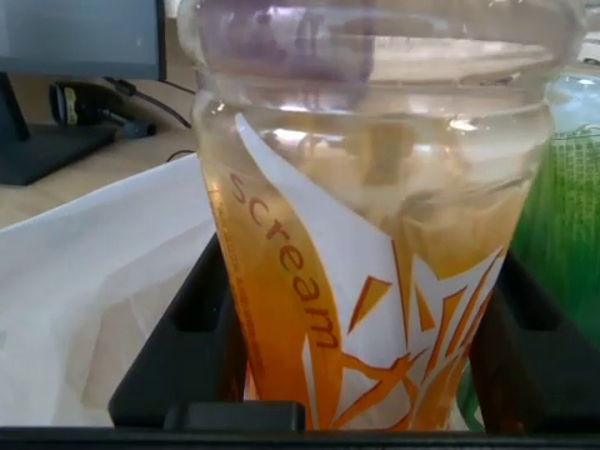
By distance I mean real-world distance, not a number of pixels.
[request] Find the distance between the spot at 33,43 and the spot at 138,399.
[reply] approx 50.1cm
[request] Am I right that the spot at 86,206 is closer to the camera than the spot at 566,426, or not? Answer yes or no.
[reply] no
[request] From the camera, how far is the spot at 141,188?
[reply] Looks like 21.3cm.
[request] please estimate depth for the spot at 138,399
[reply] I'd say 6.8cm.
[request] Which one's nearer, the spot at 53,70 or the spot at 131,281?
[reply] The spot at 131,281 is closer to the camera.
